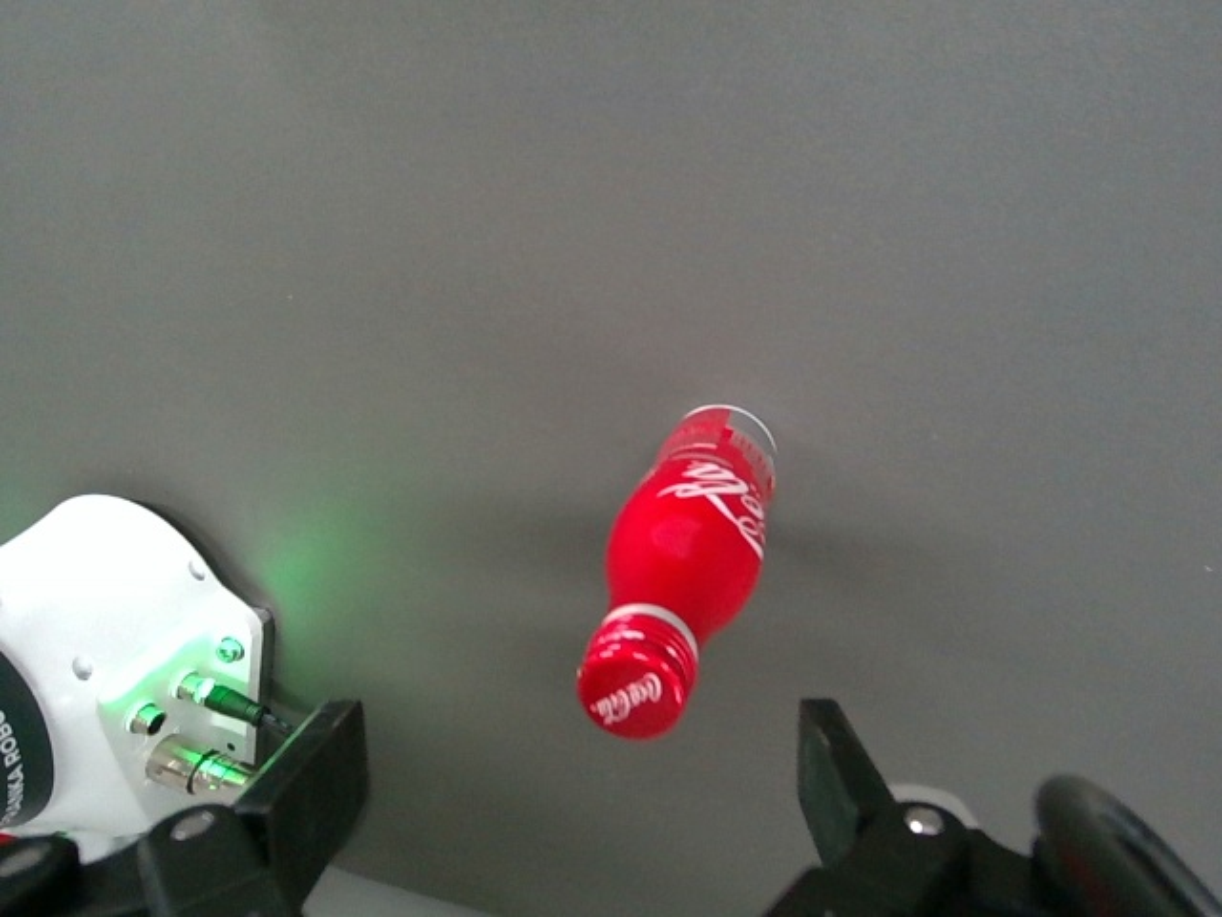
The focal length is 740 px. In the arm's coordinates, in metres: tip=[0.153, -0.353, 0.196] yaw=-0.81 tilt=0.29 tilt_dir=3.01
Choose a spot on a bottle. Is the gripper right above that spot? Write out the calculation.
Bottle: pixel (684, 549)
Going straight down, the gripper lands at: (597, 660)
Offset right in the picture ≈ 0.013 m
Offset up in the picture ≈ 0.008 m
Picture right, in the arm's axes = (cos(yaw), sin(yaw)) = (cos(-0.81), sin(-0.81)) = (0.689, -0.724)
Picture up, in the arm's axes = (-sin(yaw), cos(yaw)) = (0.724, 0.689)
Move = offset right · picture right + offset up · picture up = 0.013 · (0.689, -0.724) + 0.008 · (0.724, 0.689) = (0.015, -0.004) m
Goal = tip + move = (0.153, -0.353) + (0.015, -0.004) = (0.168, -0.357) m
Distance to move = √(0.015² + (-0.004)²) = 0.016 m
Lined up (within 0.02 m)? 0.016 < 0.02, so yes
